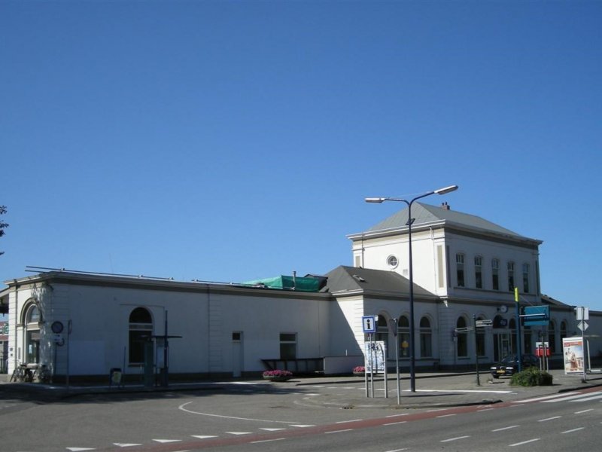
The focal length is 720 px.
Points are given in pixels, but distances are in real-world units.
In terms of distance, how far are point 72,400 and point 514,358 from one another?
1081 inches

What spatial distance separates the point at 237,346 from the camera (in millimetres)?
45062

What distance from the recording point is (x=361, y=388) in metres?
34.8

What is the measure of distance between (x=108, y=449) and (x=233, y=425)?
5.07m

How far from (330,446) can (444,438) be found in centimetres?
254

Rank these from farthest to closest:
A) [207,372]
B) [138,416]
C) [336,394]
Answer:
1. [207,372]
2. [336,394]
3. [138,416]

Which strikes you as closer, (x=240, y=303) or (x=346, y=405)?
(x=346, y=405)

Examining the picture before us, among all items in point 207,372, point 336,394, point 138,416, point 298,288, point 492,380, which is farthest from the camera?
point 298,288

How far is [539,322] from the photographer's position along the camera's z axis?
42125mm

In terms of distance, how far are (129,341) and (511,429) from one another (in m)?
27.6

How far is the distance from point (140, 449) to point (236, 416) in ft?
24.6

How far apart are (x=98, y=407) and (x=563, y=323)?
5504 centimetres

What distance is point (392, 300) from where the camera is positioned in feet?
171

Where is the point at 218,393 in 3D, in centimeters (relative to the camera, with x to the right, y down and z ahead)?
(-366, 745, 3209)

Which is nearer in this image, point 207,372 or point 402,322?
point 207,372

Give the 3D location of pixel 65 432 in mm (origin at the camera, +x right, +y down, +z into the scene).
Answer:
(-5799, 5094, 17797)

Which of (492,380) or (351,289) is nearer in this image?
(492,380)

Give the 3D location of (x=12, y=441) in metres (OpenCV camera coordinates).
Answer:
(-6.52, 4.85, 16.30)

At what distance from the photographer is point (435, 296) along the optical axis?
5547 centimetres

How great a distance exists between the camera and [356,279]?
51969mm

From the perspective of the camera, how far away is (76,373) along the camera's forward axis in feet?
121

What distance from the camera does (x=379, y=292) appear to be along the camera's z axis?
167 ft

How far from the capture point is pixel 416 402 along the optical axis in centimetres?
2473
